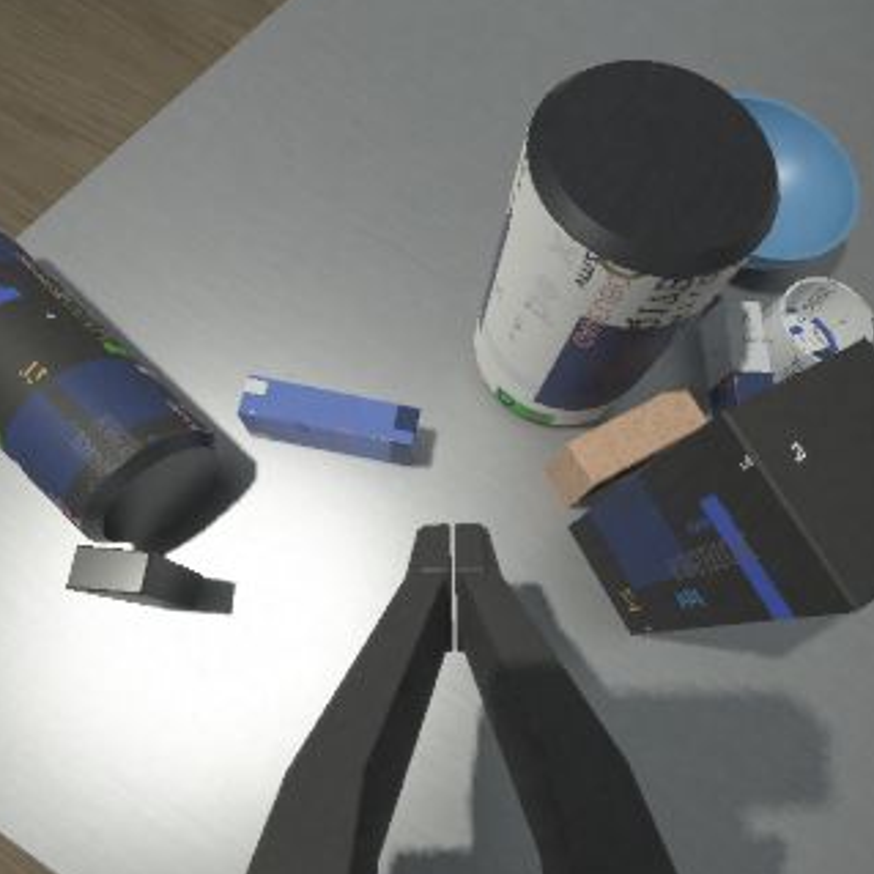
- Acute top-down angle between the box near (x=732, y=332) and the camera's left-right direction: 90°
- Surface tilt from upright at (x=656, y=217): 90°
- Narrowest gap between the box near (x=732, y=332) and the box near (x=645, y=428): 2.5 cm
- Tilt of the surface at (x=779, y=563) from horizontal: 90°
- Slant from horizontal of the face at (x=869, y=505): 0°
